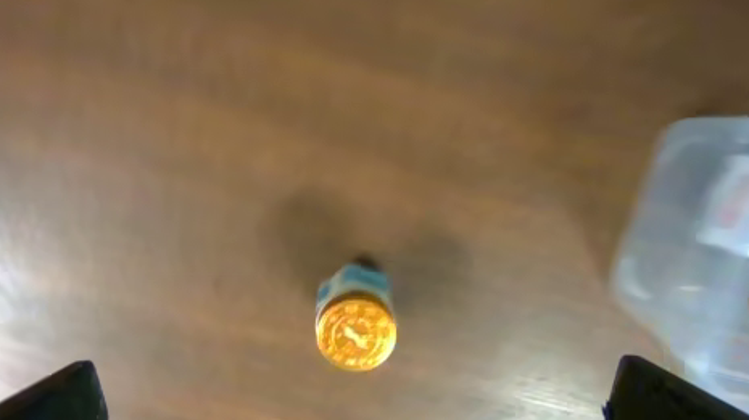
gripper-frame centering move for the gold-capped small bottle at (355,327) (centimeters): left 0.3, then down 9.2
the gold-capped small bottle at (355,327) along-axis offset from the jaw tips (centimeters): 12.9
